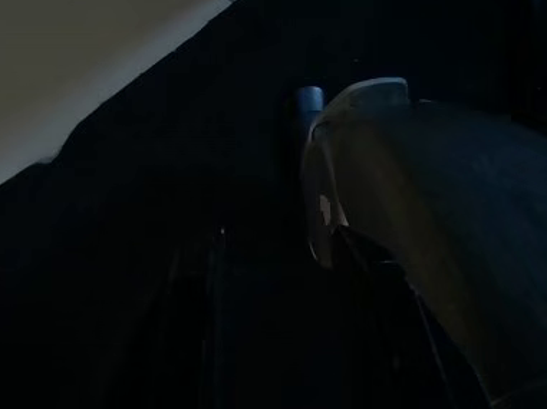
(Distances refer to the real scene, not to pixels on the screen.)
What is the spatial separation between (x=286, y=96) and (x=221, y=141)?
82 mm

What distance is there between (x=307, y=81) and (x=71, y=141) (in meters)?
0.256

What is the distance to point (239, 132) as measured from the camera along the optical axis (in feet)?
2.011

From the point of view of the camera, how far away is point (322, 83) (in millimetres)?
610

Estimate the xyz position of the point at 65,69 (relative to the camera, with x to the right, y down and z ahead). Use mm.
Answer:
(-216, -140, 589)

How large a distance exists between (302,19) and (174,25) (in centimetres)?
13.2

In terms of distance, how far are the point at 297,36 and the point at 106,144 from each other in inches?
8.99

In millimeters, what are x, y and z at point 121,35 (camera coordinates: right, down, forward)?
(-156, -175, 586)

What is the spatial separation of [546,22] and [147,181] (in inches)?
17.19

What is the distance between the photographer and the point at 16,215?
615 mm

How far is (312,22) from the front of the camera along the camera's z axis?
23.55 inches

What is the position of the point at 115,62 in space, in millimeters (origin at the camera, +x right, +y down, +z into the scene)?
(-164, -148, 593)

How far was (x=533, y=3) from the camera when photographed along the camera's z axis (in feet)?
1.928

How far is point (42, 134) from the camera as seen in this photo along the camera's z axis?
60.5cm

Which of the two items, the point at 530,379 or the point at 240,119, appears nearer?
the point at 530,379

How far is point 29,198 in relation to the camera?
0.611 m

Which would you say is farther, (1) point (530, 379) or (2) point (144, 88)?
(2) point (144, 88)

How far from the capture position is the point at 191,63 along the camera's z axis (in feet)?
1.954

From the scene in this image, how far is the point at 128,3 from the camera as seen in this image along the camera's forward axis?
581 millimetres

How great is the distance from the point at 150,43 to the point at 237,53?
91 mm
